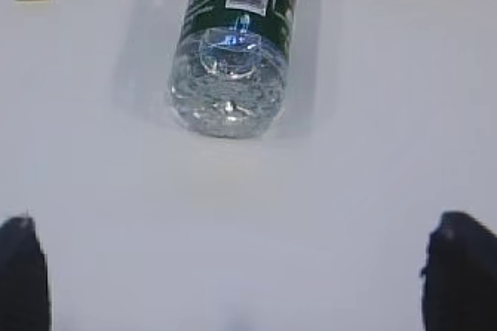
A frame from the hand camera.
Prompt: how far in front of the tool tip is the bottle at (229, 70), along the approach
Response: ~22.7 centimeters

